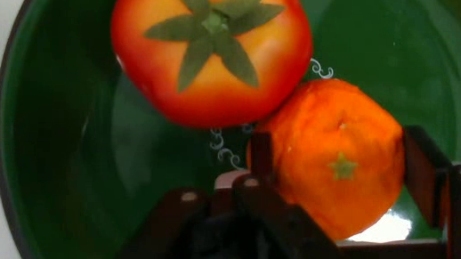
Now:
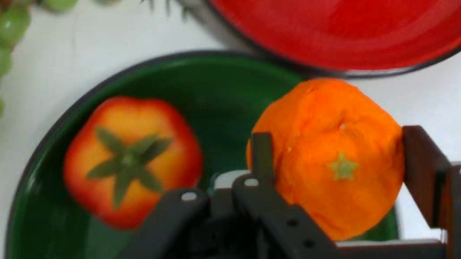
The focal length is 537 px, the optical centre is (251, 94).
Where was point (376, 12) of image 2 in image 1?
out of view
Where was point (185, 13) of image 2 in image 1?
out of view
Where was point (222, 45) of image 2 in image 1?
out of view
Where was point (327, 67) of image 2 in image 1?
out of view
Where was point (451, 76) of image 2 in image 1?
out of view
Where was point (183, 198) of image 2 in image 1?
on the gripper
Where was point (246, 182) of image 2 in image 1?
on the gripper
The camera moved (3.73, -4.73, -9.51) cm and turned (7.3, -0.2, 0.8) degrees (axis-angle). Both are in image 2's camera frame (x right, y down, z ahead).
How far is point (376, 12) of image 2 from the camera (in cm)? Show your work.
Same point in image 1: out of view, so can't triangulate
Estimated depth ≈ 36.7 cm
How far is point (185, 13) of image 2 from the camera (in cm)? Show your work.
Same point in image 1: out of view, so can't triangulate
Estimated depth ≈ 35.9 cm
